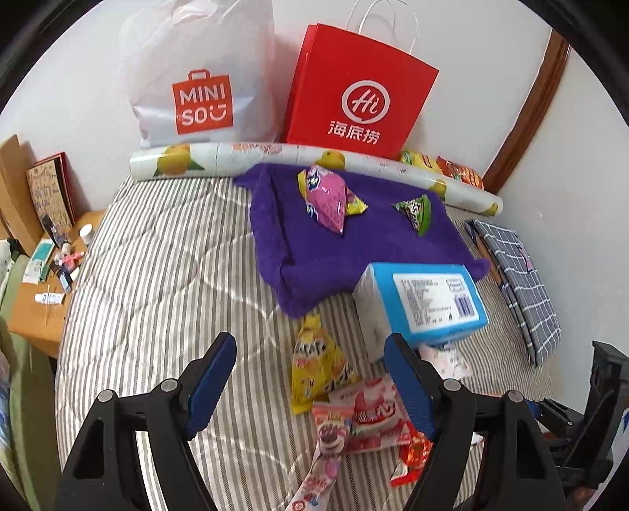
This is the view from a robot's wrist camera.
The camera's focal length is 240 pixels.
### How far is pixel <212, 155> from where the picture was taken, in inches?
12.1 in

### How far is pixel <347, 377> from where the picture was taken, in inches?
7.5 in

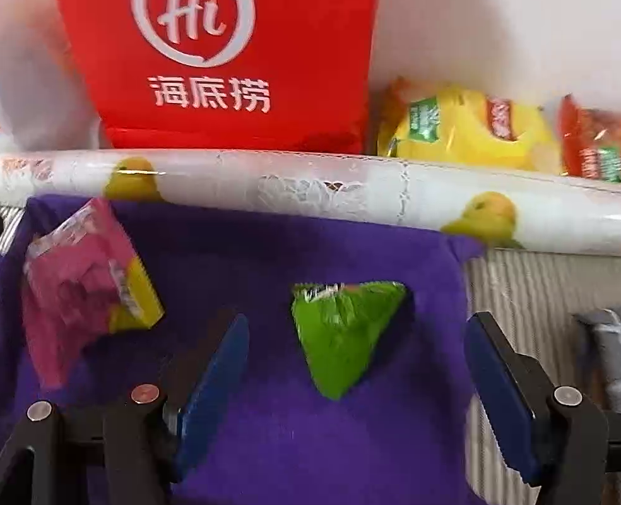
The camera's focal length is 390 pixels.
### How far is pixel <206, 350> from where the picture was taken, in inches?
3.5 in

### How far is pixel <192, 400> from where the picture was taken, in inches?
3.0 in

